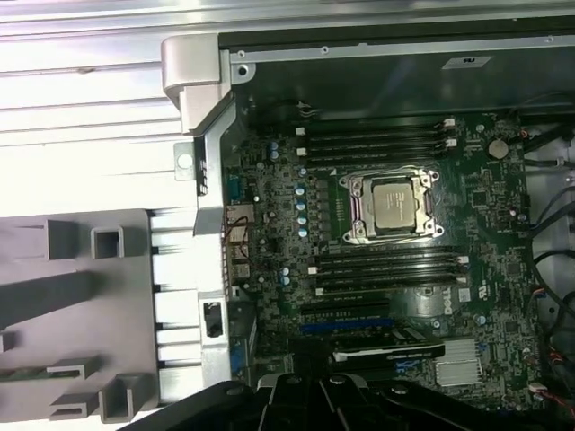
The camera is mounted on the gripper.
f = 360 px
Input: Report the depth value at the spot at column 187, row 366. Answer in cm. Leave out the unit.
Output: 36.9
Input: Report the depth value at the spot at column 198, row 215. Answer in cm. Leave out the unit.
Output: 21.7
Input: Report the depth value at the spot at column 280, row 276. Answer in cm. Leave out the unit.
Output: 35.4
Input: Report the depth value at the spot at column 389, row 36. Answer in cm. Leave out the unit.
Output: 21.4
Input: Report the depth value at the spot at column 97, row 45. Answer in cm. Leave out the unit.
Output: 37.7
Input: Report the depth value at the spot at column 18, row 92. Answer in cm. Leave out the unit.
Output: 37.5
